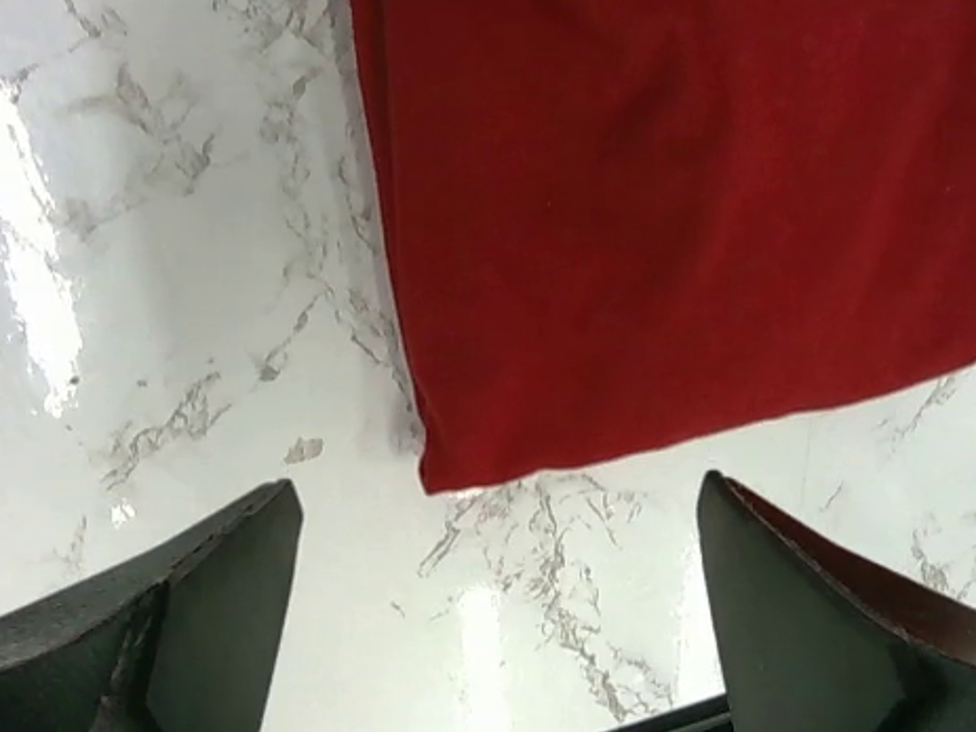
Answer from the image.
The axial distance from the jaws to the cloth at 698,136 is 3.7 inches.
Counting only the direction the gripper points, the marble at 104,298 is ahead of the jaw tips by 2.4 inches.
